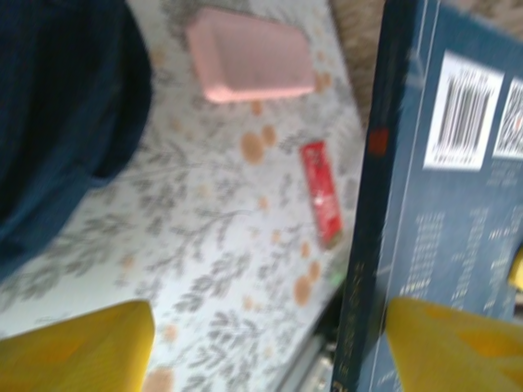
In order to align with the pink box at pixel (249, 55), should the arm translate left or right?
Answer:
Left
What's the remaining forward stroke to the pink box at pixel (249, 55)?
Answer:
~12.2 inches
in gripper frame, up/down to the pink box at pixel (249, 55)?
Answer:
2.3 inches up
